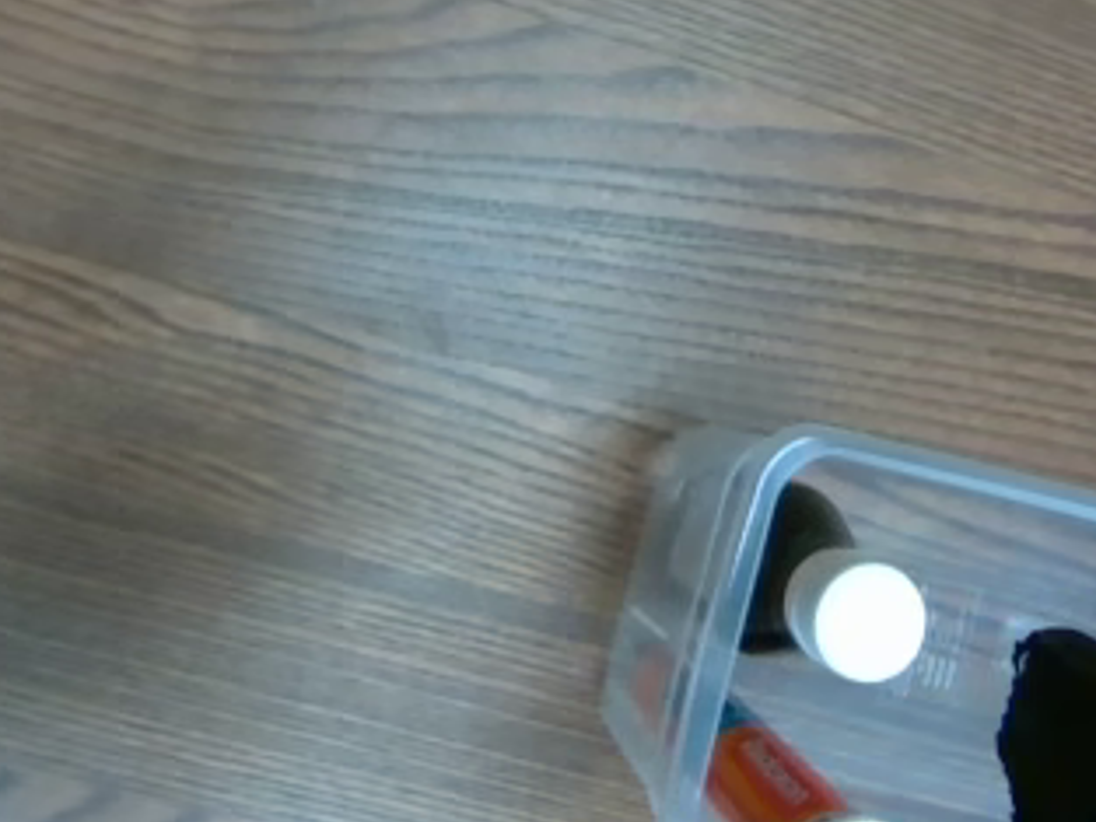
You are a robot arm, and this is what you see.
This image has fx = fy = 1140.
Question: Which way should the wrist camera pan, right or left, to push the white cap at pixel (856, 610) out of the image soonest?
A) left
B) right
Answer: A)

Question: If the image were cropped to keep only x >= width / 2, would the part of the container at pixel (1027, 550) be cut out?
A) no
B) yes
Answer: A)

